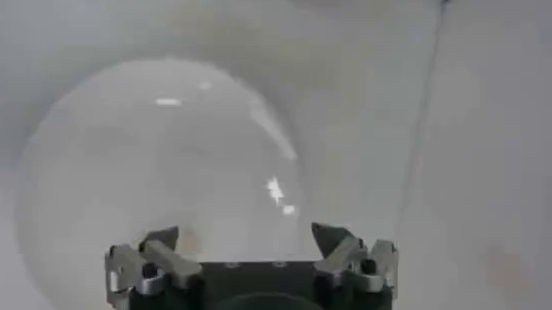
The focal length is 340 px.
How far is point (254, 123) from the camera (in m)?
0.387
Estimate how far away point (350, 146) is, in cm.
45.2
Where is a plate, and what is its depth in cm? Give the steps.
Pixel: (159, 166)
Edges: (19, 223), (290, 139)
Apparent size = √((290 - 19)² + (223 - 139)²) = 284 px
Physical size ≈ 29.7 cm
Distance = focal length × physical size / apparent size = 340 × 29.7 / 284 = 35.6 cm
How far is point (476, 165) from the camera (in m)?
0.396
